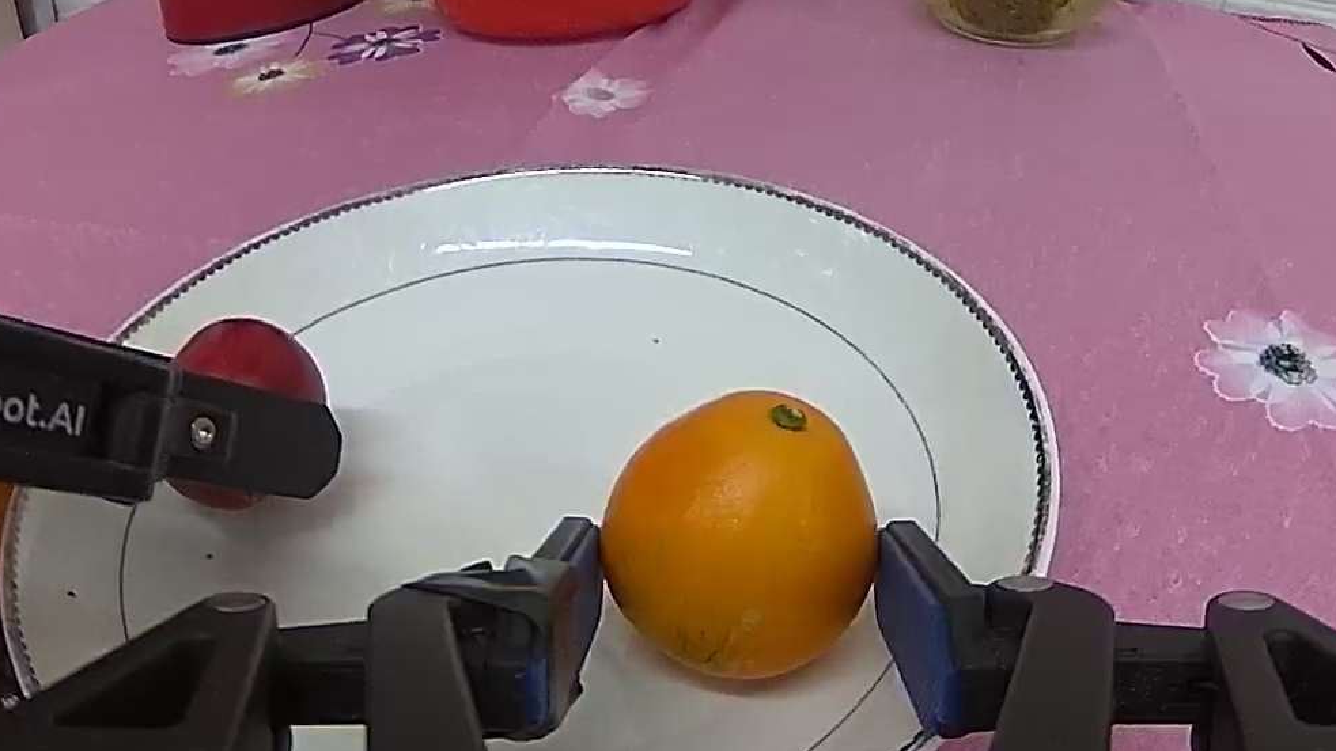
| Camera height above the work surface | 14.9 cm |
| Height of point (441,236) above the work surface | 2.3 cm |
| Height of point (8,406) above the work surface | 8.7 cm |
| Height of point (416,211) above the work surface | 2.9 cm |
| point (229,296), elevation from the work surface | 2.8 cm |
